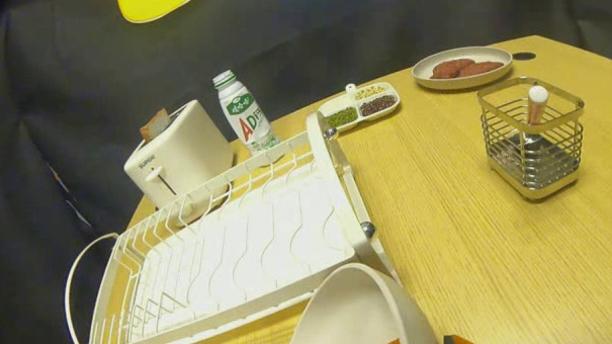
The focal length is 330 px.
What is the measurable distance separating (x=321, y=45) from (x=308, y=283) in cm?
78.0

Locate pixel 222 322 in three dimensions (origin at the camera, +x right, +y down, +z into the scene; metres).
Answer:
(-0.086, 0.143, 0.263)

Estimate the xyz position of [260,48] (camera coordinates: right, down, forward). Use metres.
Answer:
(-0.149, -0.375, 0.837)

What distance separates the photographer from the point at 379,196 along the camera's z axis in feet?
1.266

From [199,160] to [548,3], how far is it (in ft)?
3.724

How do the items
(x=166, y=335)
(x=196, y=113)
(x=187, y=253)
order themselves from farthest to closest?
(x=196, y=113) > (x=187, y=253) > (x=166, y=335)

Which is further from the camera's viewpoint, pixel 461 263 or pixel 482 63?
pixel 482 63

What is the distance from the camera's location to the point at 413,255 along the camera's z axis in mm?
284

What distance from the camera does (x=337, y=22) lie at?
0.826 metres

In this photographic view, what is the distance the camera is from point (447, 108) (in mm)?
497

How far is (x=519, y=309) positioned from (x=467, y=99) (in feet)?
1.386

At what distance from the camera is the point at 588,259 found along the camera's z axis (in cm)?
17.9

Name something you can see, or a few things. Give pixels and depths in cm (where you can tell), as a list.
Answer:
- shallow dish (461, 67): 57.2 cm
- narrow divided dish (361, 104): 60.4 cm
- square wire basket (533, 139)
- white wire dish rack (233, 248)
- white plate (342, 329)
- small bottle (245, 110): 52.8 cm

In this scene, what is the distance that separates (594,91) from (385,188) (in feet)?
1.271

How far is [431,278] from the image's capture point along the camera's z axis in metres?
0.251

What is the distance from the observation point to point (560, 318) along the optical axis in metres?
0.156

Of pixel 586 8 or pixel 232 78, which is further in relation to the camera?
pixel 586 8

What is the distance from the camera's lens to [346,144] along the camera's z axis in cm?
54.3
